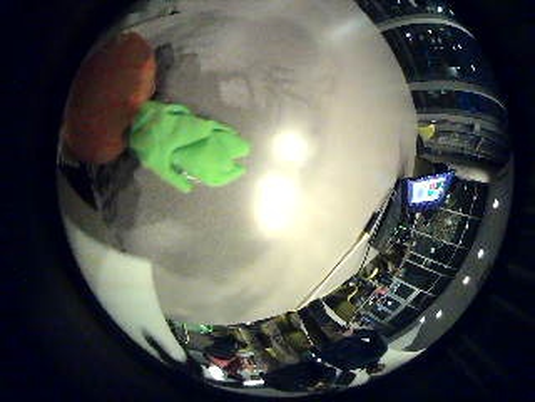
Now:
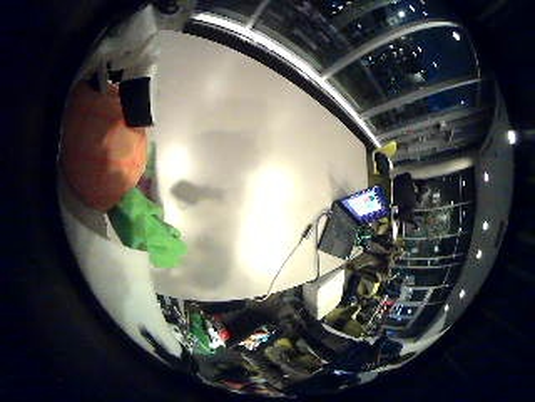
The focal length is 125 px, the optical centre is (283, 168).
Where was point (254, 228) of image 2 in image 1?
[307, 227]
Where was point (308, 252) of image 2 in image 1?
[360, 249]
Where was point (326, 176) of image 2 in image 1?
[398, 141]
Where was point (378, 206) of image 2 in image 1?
[436, 196]
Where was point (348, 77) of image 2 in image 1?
[393, 42]
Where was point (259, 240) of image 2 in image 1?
[311, 247]
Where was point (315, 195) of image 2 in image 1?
[388, 165]
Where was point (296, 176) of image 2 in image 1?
[378, 128]
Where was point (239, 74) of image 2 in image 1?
out of view
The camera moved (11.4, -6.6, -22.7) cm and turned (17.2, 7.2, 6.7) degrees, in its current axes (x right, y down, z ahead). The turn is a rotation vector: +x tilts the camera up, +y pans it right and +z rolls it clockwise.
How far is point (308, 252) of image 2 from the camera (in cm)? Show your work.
Same point in image 1: (360, 249)
Lens distortion: too large to triangulate
Depth by eye ≈ 46.2 cm
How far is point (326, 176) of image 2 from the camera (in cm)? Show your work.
Same point in image 1: (398, 141)
Lens distortion: too large to triangulate
Depth by eye ≈ 60.6 cm
